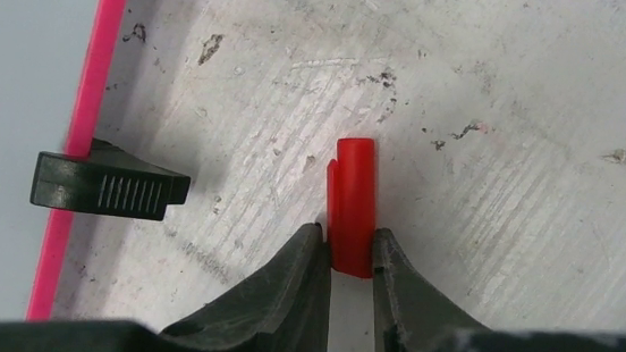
width of the red cap? Answer: 0.013 m
How big is the red cap along its longest side? Answer: 0.038 m
